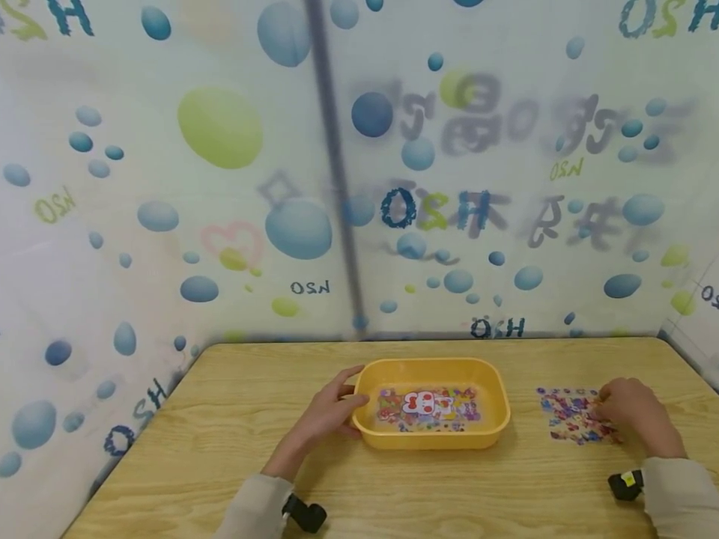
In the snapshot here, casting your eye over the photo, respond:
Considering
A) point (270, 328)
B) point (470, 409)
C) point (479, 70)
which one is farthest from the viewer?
point (270, 328)

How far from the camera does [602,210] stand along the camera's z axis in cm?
59.3

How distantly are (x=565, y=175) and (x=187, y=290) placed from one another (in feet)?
2.46

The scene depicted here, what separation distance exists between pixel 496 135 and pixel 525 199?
0.14m

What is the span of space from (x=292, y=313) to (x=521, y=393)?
1.586ft

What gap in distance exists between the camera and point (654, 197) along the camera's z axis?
0.55 meters

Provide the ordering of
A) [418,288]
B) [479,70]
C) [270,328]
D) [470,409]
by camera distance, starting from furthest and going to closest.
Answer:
[270,328], [418,288], [470,409], [479,70]

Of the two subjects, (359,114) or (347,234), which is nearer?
(359,114)

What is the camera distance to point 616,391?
1.634 feet

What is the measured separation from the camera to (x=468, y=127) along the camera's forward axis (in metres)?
0.56

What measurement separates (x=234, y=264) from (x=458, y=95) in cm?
52.2

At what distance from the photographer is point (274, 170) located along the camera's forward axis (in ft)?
2.00

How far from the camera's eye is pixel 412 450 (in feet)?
1.77

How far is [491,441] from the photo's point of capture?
529 millimetres

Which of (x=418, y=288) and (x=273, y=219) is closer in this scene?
(x=273, y=219)

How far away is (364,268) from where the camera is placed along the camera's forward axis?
71.2cm

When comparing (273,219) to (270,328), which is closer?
(273,219)

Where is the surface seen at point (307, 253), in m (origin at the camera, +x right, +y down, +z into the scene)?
(-0.097, -0.033, 0.689)

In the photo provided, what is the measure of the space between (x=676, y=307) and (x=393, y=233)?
0.61 meters

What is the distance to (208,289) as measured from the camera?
754 mm

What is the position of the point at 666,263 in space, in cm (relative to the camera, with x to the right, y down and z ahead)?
(58.2, -1.2, 60.6)

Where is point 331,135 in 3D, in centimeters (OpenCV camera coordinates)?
(-4.3, -23.3, 56.9)

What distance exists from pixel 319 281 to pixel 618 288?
59.8cm
